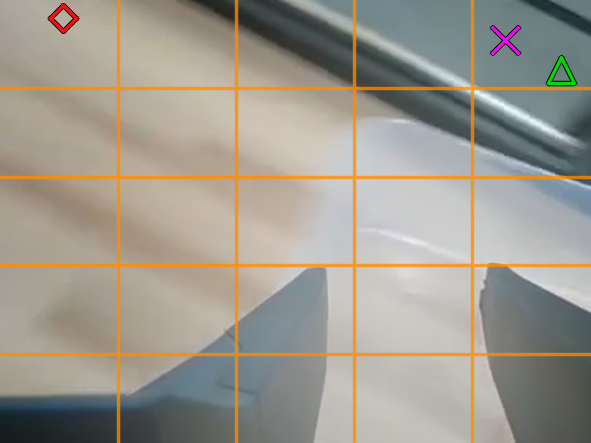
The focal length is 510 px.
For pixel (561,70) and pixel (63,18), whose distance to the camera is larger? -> pixel (561,70)
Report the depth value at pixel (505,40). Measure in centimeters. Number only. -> 146.3
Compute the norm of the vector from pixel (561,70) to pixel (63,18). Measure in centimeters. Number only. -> 150.9
